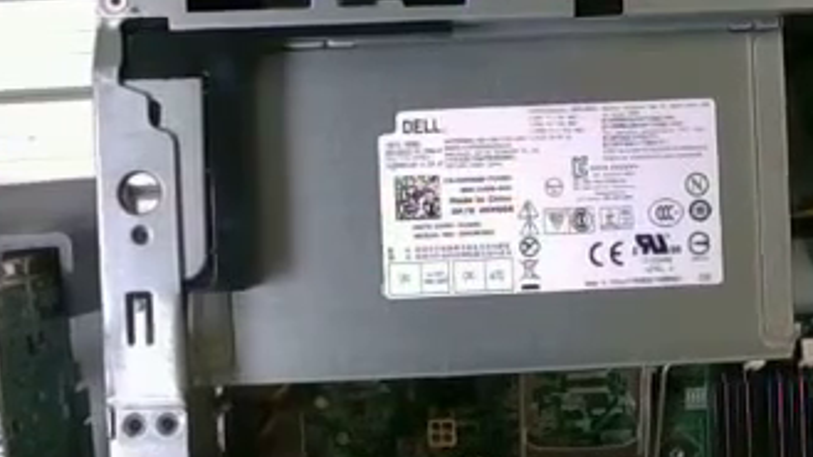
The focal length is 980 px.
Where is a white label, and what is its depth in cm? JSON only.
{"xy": [544, 201], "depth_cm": 22.3}
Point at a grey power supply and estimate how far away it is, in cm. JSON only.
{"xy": [329, 292], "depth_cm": 22.2}
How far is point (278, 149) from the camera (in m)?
0.22
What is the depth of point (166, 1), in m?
0.21
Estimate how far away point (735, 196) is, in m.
0.22
